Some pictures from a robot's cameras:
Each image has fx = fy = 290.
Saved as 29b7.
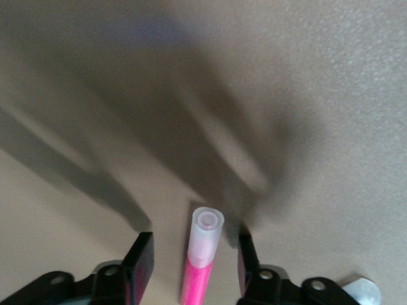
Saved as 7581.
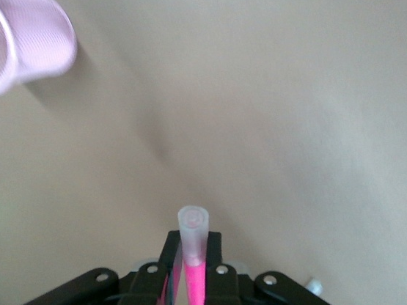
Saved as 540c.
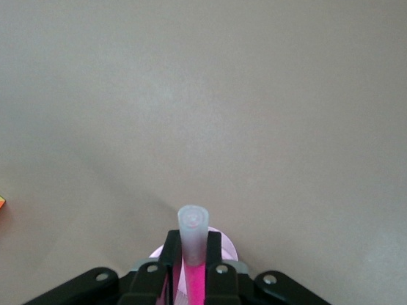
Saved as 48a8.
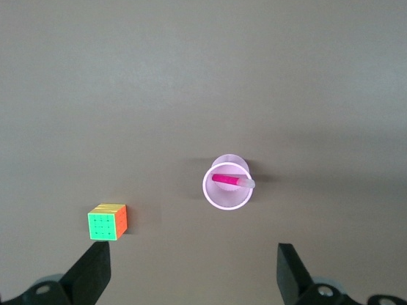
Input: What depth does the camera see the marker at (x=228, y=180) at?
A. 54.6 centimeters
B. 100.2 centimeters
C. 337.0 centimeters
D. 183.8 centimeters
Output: A
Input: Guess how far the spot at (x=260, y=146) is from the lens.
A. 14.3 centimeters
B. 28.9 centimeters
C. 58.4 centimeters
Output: C
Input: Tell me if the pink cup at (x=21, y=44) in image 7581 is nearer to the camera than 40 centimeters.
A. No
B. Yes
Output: B
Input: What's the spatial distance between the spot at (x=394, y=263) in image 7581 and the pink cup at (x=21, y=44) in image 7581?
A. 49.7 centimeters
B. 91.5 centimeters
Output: A
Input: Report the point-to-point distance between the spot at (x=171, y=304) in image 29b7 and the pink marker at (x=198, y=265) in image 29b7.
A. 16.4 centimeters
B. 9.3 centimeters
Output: B
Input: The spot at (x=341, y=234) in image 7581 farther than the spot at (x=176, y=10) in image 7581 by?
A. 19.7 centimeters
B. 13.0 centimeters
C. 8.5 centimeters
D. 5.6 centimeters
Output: C
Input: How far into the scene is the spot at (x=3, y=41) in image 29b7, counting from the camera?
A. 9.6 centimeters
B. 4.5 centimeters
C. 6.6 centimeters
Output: A
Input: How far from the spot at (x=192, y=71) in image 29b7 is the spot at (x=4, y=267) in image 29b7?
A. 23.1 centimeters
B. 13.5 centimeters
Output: A
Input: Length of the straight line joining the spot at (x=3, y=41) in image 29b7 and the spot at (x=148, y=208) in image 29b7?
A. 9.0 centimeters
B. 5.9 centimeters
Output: A
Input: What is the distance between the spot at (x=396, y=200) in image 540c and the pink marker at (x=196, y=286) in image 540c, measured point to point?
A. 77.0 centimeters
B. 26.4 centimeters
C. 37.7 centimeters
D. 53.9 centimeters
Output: B
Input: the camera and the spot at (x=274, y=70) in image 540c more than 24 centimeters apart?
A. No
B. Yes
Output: B
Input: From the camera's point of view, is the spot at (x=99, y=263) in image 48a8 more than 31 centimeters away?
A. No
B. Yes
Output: A
